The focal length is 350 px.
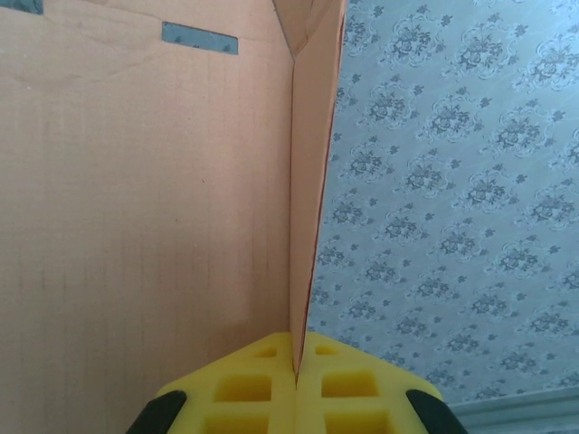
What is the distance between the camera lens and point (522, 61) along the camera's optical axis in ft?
1.44

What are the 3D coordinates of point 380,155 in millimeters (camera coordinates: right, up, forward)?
(135, 92, 531)

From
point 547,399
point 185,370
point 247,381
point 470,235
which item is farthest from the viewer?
point 547,399

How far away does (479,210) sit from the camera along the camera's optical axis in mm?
514

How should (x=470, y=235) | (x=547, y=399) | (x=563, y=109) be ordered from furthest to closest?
(x=547, y=399) > (x=470, y=235) > (x=563, y=109)

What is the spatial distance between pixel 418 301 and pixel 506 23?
417 mm

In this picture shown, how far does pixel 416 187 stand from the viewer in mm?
530

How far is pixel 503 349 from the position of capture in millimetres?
575

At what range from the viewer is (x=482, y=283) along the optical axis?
0.55 meters

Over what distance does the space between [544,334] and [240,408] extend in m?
0.65

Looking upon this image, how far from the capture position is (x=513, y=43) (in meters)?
0.44

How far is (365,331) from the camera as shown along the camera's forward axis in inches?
25.40

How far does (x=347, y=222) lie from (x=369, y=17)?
0.30 meters

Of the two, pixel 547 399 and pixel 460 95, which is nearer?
pixel 460 95

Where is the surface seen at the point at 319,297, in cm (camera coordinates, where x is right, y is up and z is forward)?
(5.3, -14.8, 65.0)

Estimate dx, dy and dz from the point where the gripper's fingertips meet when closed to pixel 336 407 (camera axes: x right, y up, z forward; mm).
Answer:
(7, 3, -34)

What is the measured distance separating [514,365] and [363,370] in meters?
0.65

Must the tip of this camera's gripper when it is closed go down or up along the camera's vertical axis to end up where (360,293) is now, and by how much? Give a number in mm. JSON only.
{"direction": "down", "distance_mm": 98}

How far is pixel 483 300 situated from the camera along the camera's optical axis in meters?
0.56

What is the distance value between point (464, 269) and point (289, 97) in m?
0.54

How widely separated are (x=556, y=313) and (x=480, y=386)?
0.18 metres

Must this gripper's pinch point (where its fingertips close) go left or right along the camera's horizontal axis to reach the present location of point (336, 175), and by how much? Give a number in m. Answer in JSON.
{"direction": "right", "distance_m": 0.072}

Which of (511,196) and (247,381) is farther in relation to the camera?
(511,196)

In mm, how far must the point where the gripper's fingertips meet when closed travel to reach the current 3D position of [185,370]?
30

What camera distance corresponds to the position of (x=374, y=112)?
512 millimetres

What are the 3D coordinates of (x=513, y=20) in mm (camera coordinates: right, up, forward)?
(272, 241, 428)

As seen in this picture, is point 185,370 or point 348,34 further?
point 348,34
